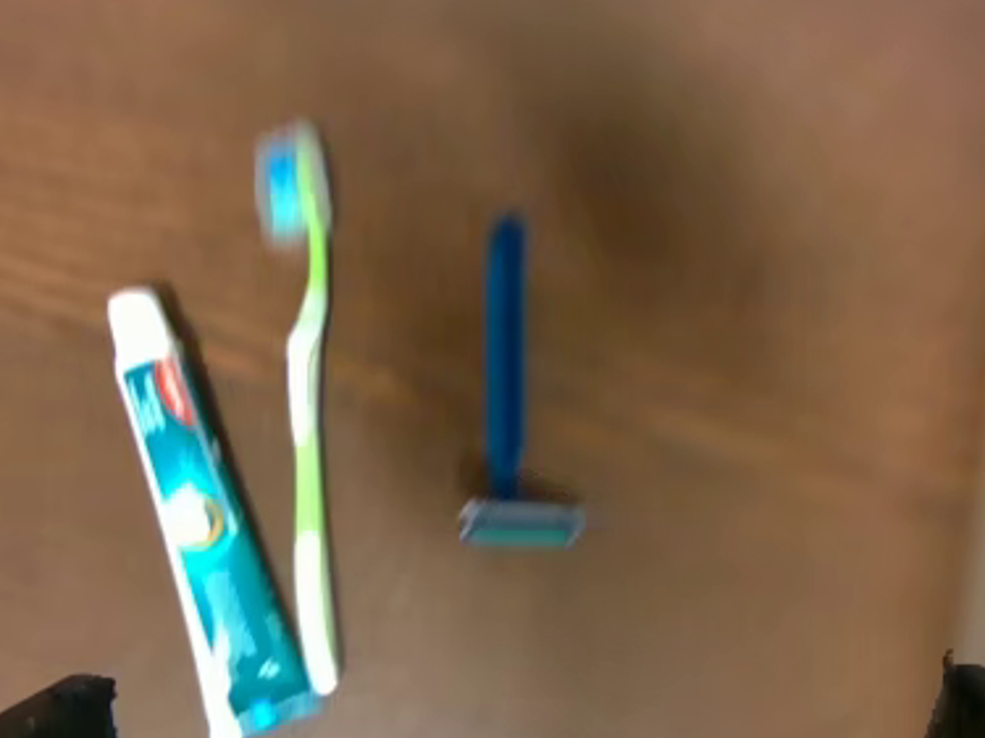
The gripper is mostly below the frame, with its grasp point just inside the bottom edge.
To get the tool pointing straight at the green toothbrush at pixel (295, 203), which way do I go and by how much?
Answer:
0.074 metres left, 0.008 metres up.
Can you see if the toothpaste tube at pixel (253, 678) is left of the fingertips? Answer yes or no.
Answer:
Yes.
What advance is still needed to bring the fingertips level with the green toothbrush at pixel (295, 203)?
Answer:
0.227 metres.
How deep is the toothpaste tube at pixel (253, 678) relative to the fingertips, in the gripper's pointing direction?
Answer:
0.130 metres.
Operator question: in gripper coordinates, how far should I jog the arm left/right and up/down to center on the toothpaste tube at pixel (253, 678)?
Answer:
0.079 metres left, 0.117 metres down.
